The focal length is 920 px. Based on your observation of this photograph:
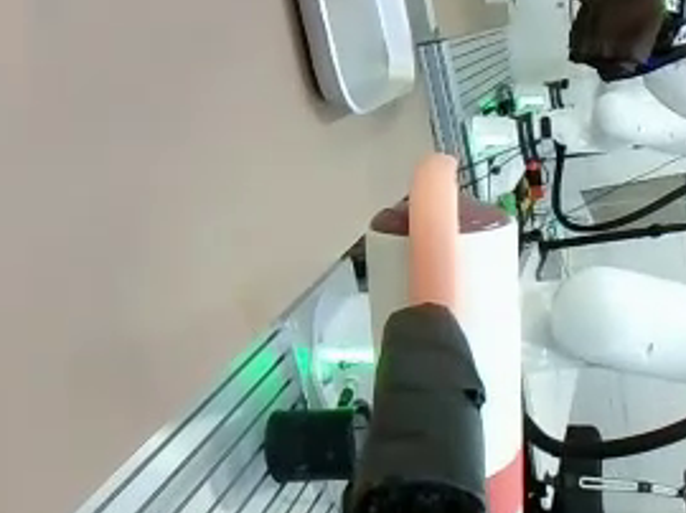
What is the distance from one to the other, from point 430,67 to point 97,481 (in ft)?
6.00

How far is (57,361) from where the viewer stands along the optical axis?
44.1 cm

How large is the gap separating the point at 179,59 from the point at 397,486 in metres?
0.51

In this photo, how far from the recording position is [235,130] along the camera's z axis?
66.2 centimetres

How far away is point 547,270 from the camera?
2.70 m

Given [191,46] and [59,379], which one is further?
[191,46]

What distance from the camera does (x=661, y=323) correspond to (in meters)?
0.90

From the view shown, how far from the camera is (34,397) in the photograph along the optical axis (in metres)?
0.42

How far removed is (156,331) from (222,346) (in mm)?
83

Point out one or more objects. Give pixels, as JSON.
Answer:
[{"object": "white roll", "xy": [486, 344]}]

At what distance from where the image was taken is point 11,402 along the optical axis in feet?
1.33

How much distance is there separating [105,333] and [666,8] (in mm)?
718

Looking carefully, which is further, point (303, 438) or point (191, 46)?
point (303, 438)

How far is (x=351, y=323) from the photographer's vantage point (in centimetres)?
108.2

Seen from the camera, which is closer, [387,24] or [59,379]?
[59,379]

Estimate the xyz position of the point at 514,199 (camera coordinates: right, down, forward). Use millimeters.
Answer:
(442, -150, 2355)

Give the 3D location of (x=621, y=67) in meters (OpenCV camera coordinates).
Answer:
(0.294, -0.204, 0.938)

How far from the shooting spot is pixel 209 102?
24.74 inches
